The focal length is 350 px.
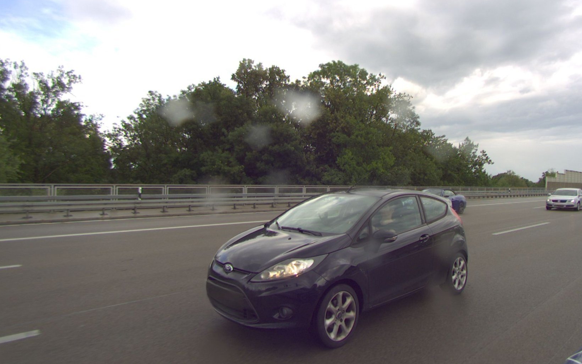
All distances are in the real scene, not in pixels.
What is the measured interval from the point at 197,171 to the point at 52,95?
2316cm

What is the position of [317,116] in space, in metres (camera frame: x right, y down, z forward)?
(3.12, -7.32, 40.77)

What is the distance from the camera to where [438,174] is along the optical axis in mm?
40339

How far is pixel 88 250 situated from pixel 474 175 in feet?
158

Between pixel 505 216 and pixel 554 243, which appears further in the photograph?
pixel 505 216

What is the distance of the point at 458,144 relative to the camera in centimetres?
4891

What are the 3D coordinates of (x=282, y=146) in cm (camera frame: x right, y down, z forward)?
(-91, -368, 3787)

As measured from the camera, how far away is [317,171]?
38.1m

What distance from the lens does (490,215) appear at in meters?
17.4

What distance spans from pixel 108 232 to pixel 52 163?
4249 centimetres

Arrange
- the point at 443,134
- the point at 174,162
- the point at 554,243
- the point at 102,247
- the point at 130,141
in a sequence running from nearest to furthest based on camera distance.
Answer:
the point at 102,247, the point at 554,243, the point at 130,141, the point at 174,162, the point at 443,134

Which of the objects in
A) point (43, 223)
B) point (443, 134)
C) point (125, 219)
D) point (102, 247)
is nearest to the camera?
point (102, 247)

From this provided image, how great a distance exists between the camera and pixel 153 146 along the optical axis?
46.4 meters

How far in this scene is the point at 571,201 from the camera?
2257 centimetres

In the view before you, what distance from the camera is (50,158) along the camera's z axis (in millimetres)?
41529

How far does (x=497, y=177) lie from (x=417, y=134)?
18.3m

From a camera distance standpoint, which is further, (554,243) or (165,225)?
(165,225)

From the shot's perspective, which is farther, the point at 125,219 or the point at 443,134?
the point at 443,134

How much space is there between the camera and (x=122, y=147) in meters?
47.3

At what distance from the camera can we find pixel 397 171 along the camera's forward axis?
35269 mm

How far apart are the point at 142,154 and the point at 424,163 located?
33.3 m

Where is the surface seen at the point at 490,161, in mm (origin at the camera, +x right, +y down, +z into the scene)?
(27839, -2705, 48719)

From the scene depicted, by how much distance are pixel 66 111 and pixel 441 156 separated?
4798cm
